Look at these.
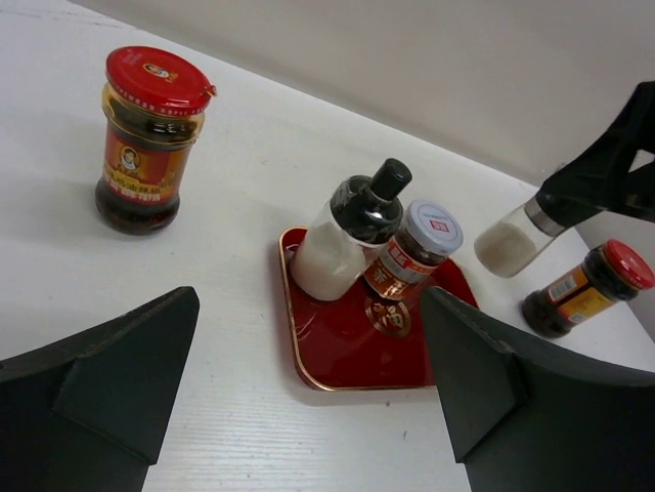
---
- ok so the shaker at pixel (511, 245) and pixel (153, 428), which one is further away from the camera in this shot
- the shaker at pixel (511, 245)
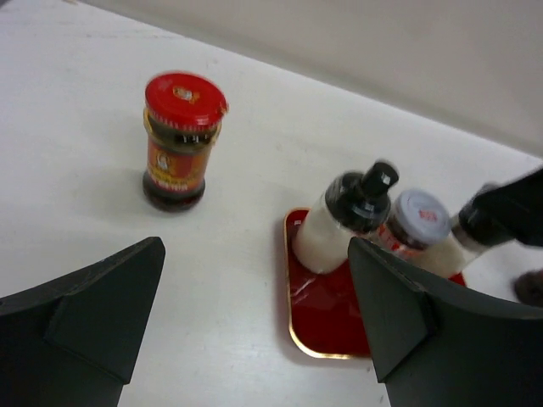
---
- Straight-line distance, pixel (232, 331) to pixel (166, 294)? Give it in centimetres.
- 7.0 cm
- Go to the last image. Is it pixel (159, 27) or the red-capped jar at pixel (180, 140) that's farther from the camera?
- pixel (159, 27)
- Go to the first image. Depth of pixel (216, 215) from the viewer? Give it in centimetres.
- 38.8 cm
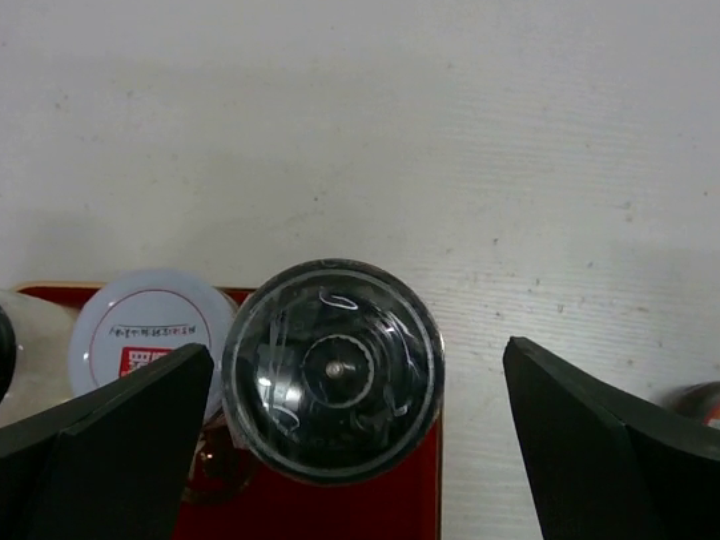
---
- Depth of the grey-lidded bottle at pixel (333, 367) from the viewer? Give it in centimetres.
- 14.3 cm
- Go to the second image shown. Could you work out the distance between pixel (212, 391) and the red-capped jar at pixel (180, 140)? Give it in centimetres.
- 21.0 cm
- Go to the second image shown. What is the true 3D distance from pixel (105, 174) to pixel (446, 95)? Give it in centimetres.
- 63.6 cm
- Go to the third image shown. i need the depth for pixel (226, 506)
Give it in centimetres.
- 26.2 cm
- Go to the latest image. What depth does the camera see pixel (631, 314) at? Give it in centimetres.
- 27.4 cm
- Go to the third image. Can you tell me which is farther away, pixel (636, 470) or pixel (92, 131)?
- pixel (92, 131)
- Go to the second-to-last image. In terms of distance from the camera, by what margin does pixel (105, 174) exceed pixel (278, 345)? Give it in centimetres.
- 4.8 cm
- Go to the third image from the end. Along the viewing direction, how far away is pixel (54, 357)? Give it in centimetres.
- 8.3 cm
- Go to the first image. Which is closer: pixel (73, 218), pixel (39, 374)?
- pixel (39, 374)
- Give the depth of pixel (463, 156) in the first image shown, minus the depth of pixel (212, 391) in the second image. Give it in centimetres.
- 53.5 cm
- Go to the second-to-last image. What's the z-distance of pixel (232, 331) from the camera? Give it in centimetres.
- 30.6 cm
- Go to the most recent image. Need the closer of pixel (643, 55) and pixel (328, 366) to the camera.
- pixel (328, 366)
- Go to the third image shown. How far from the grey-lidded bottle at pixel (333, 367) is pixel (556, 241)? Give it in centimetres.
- 18.8 cm
